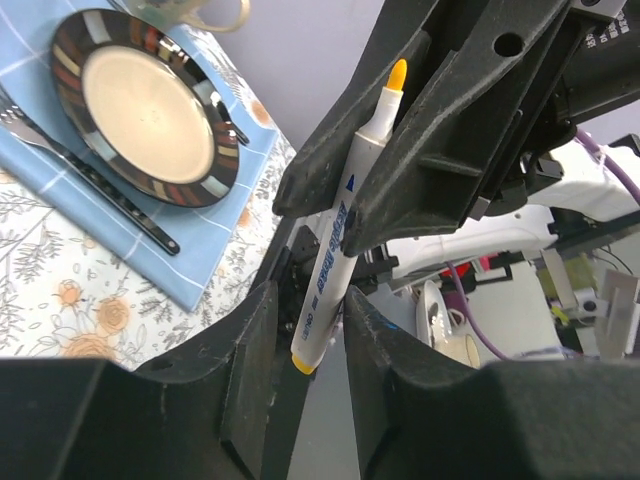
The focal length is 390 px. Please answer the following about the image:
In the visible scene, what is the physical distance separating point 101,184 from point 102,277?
3.26 inches

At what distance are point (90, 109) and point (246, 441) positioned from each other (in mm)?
375

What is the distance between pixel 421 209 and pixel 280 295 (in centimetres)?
38.8

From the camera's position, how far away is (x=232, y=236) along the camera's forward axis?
0.485 metres

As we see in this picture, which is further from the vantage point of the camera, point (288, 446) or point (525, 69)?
point (288, 446)

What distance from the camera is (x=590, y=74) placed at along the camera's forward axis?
0.617 feet

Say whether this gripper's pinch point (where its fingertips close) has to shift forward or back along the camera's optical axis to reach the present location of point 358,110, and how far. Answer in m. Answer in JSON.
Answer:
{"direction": "back", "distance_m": 0.041}

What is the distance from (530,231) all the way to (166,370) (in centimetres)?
46.8

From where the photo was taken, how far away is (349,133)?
4.19 inches

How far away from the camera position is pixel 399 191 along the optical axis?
10.6 cm

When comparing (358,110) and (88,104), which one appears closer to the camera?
(358,110)

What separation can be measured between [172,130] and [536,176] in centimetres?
36.6

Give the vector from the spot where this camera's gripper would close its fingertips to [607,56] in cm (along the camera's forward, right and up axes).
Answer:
(3.4, 14.1, 10.6)

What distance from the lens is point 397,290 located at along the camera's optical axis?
0.861 meters

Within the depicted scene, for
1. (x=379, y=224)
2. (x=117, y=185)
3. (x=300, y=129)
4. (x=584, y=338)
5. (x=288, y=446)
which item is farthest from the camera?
(x=584, y=338)

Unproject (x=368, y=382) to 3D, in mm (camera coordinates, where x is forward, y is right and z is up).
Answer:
(72, 10, -26)

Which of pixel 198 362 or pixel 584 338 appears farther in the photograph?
pixel 584 338

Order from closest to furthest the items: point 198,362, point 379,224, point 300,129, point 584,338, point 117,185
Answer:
point 198,362 < point 379,224 < point 117,185 < point 300,129 < point 584,338

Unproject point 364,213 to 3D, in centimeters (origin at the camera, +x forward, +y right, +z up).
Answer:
(9.2, 1.2, 0.7)

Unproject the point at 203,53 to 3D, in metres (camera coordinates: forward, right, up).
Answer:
(0.561, -0.157, 0.274)

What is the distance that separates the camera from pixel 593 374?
1.31 inches

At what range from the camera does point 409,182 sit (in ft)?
0.365

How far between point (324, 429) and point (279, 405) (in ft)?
0.306

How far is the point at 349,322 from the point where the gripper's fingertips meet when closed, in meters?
0.040

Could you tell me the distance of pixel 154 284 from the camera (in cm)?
37.1

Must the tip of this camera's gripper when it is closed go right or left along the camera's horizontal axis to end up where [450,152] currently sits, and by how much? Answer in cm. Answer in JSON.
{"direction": "right", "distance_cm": 5.1}

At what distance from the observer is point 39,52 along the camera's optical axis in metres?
0.345
